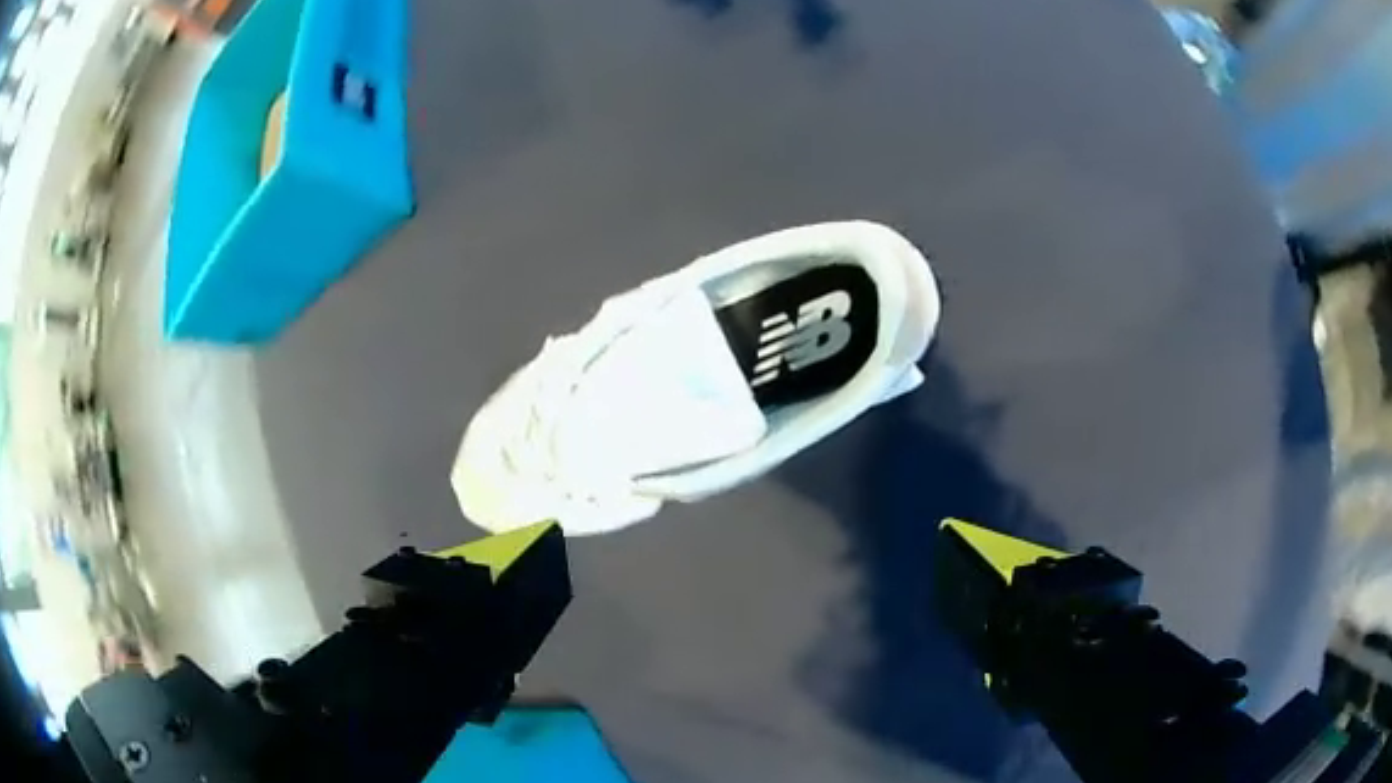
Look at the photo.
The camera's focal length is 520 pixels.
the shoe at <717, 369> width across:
8.7 cm
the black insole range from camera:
25.0 cm
